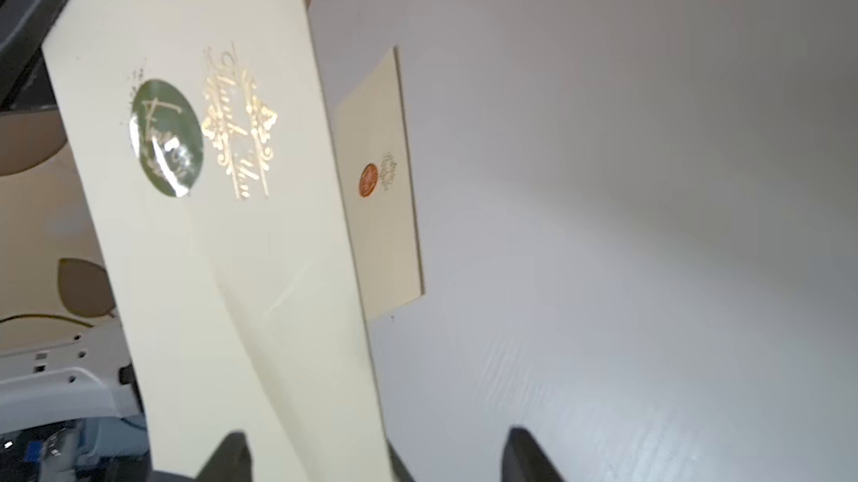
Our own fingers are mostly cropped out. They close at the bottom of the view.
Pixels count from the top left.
up or down in the cam view to aim at the round green sticker
Return JSON.
Answer:
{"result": "up"}
how far ahead along the gripper direction is the round green sticker
(in cm) Return JSON.
Answer:
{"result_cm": 7.2}
Which way must you shift to be aligned with the round green sticker: left or right? Return JSON.
Answer:
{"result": "left"}
